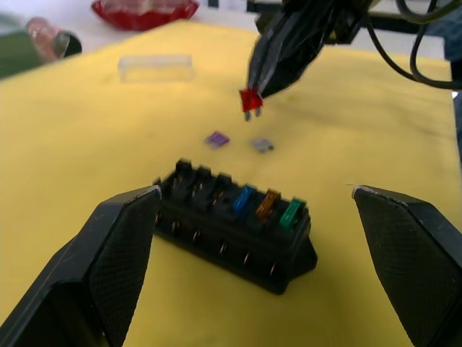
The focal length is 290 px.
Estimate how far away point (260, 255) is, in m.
0.148
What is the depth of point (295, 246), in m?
0.144
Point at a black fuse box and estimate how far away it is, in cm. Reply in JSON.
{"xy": [209, 216], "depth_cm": 15.7}
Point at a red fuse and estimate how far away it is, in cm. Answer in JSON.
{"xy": [253, 101], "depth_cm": 17.1}
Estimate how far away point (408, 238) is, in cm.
7.2
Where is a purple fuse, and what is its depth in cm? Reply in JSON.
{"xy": [217, 139], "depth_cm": 27.4}
